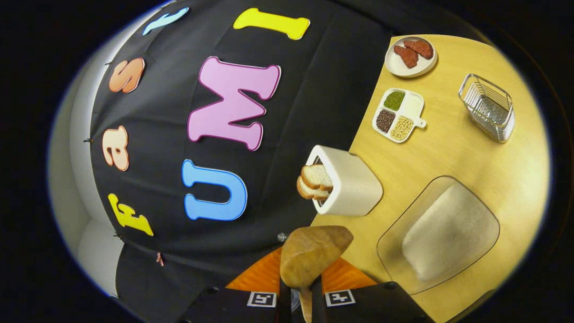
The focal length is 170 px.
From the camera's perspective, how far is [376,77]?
59.4 cm

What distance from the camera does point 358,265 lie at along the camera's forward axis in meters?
0.415

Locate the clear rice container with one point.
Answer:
(442, 234)

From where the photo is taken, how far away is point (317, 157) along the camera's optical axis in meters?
0.504

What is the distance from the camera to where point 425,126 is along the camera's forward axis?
30.6 cm

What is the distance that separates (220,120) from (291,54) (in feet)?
1.271

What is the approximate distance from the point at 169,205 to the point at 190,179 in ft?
0.782

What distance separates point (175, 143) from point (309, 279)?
718 millimetres

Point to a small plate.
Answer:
[412,56]

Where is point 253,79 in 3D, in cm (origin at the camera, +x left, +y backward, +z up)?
(12.3, -52.8, 33.4)

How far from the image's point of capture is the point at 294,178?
717 millimetres

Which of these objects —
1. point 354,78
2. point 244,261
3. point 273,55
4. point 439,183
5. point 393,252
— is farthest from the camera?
point 244,261

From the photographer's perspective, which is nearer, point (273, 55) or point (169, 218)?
point (273, 55)

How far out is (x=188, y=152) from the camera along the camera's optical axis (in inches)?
23.78

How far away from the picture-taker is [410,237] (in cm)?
26.8

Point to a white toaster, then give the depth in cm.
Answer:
(347, 186), 35.8 cm

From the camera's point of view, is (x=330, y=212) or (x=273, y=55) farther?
(x=273, y=55)

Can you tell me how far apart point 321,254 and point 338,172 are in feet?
1.065

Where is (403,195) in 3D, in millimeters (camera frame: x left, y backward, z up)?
(-297, -346, -95)

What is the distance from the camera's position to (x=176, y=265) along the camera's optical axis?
2.453ft

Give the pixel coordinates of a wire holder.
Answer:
[488, 106]
